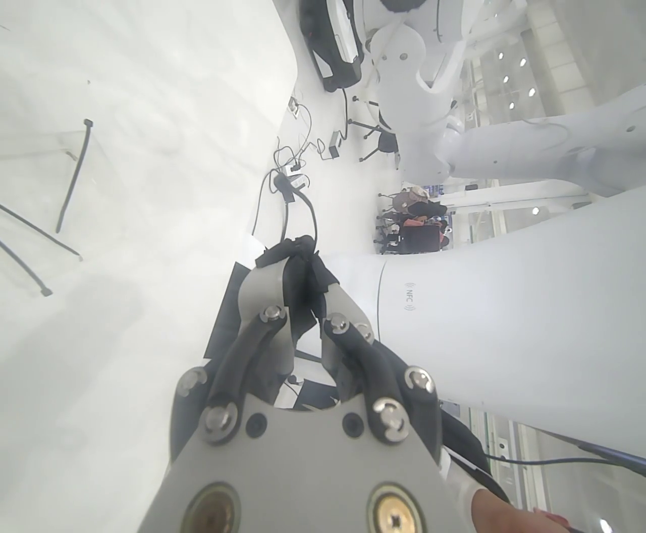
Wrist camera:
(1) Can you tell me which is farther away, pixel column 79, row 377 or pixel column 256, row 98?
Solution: Pixel column 256, row 98
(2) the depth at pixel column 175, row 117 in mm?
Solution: Roughly 287 mm
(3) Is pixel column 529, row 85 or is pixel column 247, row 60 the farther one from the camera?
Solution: Pixel column 529, row 85
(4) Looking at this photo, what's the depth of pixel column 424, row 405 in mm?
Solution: Roughly 67 mm
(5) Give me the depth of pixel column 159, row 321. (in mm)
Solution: Roughly 270 mm
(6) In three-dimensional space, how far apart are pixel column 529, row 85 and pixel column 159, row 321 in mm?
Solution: Roughly 5914 mm
